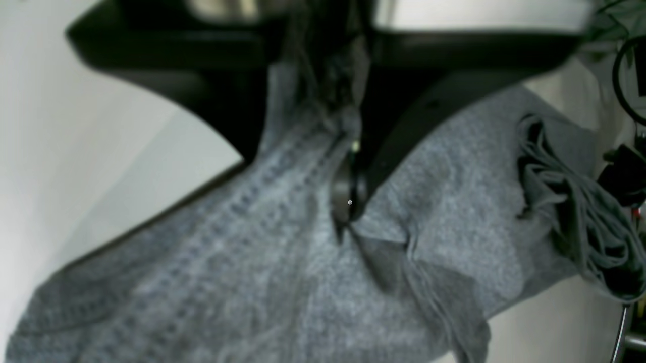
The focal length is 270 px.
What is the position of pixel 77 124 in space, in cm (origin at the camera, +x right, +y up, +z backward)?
(-7.1, 1.7, -7.9)

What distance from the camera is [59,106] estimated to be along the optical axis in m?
0.077

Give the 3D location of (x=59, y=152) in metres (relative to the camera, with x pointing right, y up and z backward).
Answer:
(-0.074, 0.008, -0.077)

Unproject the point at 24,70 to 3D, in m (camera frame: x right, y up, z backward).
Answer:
(-0.082, 0.031, -0.072)

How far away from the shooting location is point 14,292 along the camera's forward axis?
7.1 centimetres

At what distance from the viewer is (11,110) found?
0.229 ft

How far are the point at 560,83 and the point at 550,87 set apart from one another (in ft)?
0.125

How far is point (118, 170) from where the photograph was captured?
0.277 ft

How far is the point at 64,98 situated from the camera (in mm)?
77

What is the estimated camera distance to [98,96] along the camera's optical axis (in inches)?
3.23

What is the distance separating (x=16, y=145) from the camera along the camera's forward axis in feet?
0.231

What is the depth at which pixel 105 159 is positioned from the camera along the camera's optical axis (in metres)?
0.083

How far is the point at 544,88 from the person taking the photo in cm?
26.9

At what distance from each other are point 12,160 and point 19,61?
27 mm
